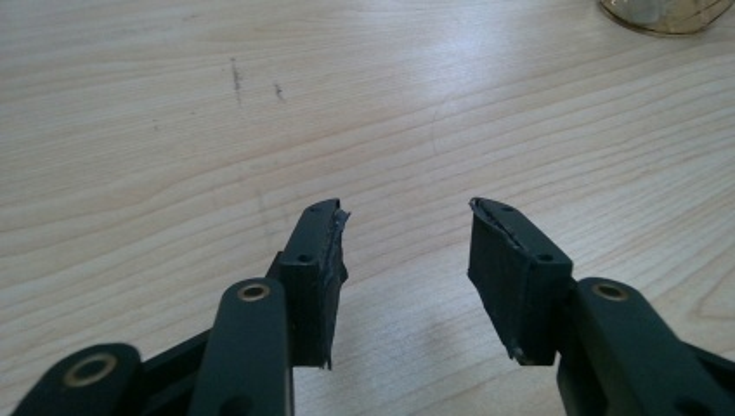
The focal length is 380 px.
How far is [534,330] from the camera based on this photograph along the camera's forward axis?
76 millimetres

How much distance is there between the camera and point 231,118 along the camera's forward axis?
0.189m

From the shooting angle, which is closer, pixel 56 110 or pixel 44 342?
pixel 44 342

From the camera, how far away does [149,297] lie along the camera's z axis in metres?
0.138

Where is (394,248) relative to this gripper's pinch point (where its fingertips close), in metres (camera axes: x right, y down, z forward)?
(0.000, 0.010, 0.035)

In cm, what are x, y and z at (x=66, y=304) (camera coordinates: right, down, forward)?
(-11.0, 3.6, 13.7)

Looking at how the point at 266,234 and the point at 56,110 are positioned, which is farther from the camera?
the point at 56,110

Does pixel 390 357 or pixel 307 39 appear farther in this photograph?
pixel 307 39

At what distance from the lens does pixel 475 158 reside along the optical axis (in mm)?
173

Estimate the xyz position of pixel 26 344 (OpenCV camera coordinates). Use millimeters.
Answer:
(-117, 47, 129)

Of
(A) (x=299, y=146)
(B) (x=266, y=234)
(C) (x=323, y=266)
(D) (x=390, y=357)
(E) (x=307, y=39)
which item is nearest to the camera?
(C) (x=323, y=266)

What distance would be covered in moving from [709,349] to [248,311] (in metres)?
0.151

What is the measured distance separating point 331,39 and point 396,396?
19.6cm

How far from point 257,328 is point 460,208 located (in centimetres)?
11.3

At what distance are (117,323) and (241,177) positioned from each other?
73 mm

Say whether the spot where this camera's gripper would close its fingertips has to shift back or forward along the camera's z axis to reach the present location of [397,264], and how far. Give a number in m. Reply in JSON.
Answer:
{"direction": "forward", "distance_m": 0.032}

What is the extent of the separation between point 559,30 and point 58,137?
0.283m

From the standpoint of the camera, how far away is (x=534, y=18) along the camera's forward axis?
23.5cm

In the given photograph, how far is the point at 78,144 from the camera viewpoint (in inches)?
7.09

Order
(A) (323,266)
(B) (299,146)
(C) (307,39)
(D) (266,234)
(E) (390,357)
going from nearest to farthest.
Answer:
(A) (323,266)
(E) (390,357)
(D) (266,234)
(B) (299,146)
(C) (307,39)

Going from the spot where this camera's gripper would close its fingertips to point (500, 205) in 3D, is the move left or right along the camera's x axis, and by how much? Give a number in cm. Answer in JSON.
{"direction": "right", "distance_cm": 2.3}

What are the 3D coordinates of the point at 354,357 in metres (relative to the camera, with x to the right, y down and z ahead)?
(-0.004, 0.050, 0.125)

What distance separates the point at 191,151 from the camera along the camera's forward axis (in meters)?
0.177

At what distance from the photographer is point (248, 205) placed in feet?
0.524

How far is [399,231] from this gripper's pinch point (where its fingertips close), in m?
0.040

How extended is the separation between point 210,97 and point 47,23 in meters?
0.141

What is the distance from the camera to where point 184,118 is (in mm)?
189
